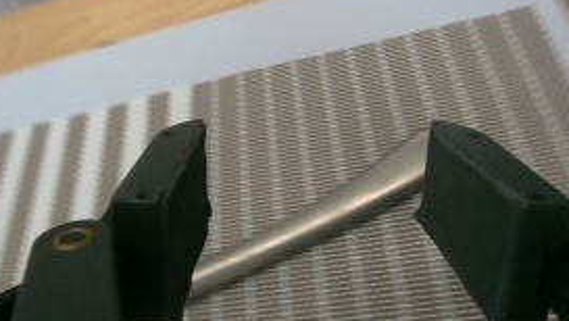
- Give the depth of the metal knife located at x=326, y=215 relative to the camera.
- 0.166 metres
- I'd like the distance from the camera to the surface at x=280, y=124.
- 0.191 metres
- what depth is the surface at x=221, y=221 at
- 0.178 metres
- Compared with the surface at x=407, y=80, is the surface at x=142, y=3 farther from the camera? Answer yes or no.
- yes
